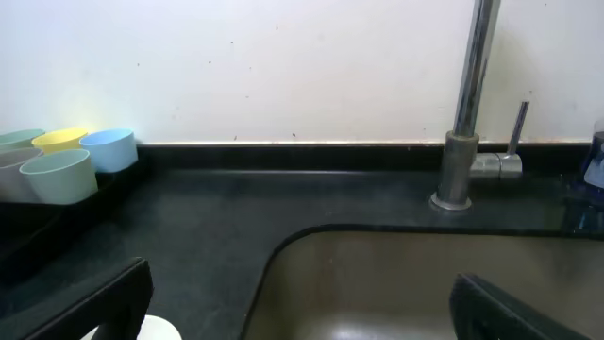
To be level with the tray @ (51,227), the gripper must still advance 20 cm.
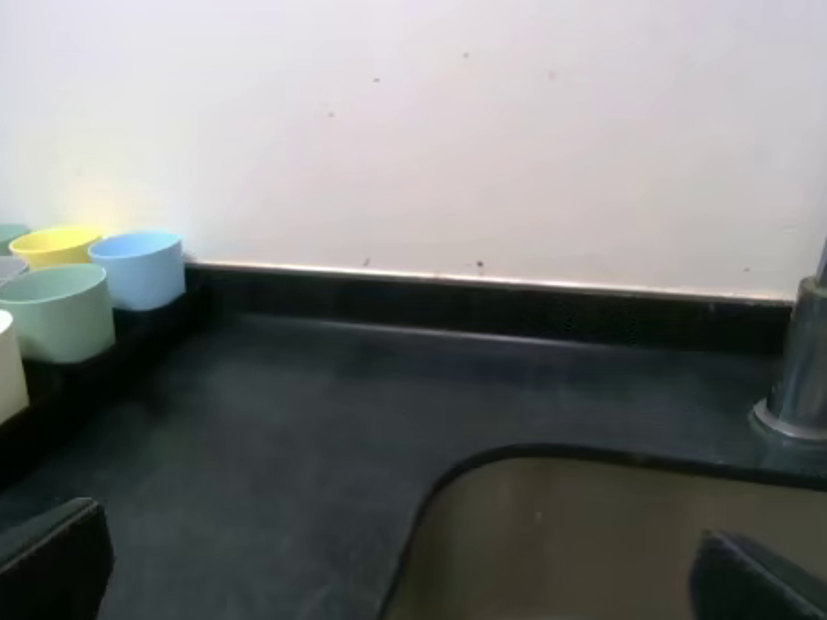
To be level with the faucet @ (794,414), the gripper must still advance 22 cm.
